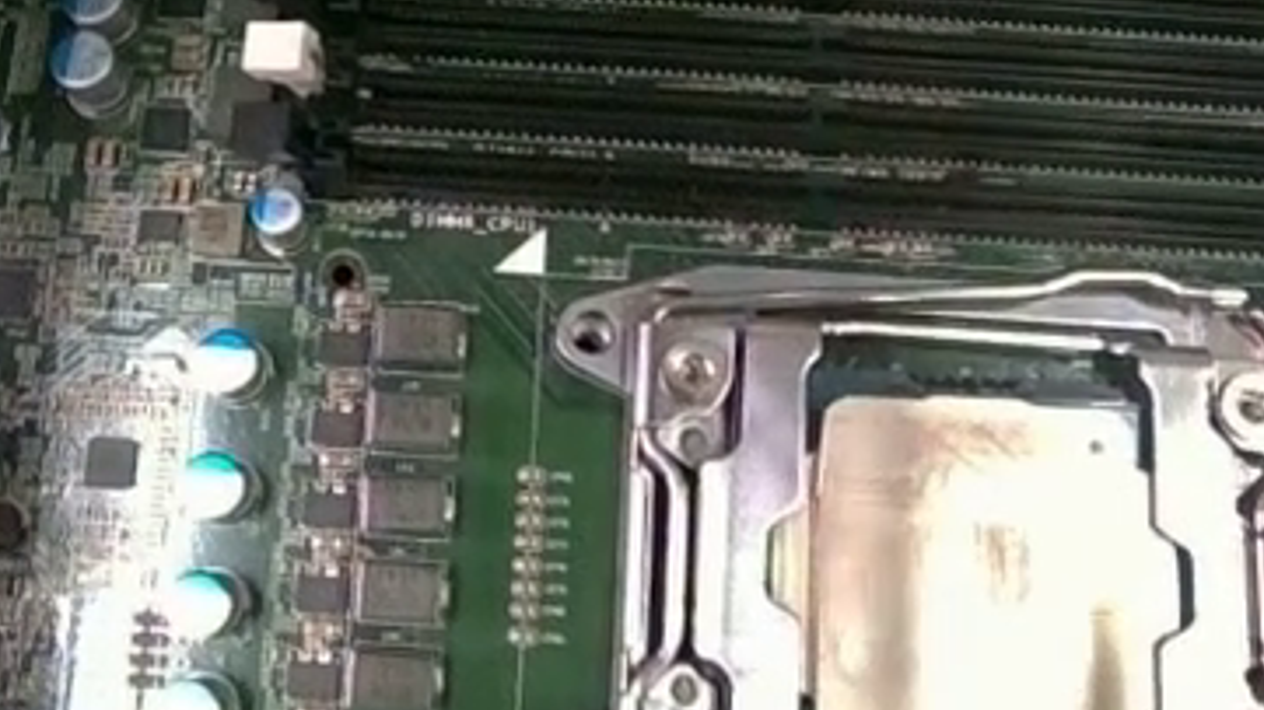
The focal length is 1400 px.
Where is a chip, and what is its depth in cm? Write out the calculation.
Position in the image: (414, 334)
Opposite edges: (372, 337), (467, 337)
Size in pixels = 467 - 372 = 95 px
Real size ≈ 1.2 cm
Depth = focal length · real size / size in pixels = 1400 · 1.2 / 95 = 17.7 cm
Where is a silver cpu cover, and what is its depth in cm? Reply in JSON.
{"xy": [968, 543], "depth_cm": 16.4}
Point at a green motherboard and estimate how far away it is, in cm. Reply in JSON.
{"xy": [400, 662], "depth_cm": 16.5}
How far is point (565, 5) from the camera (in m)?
0.18
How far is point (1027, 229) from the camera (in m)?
0.18
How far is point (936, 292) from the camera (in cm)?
17.7
